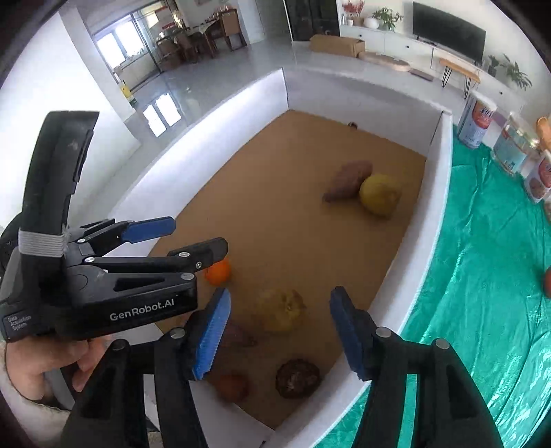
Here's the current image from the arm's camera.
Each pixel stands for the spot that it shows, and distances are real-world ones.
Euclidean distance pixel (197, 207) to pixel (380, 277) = 268mm
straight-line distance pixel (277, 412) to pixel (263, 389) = 32mm
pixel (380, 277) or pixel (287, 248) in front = pixel (380, 277)
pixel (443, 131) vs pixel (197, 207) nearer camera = pixel (443, 131)
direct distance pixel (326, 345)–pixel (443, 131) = 304mm
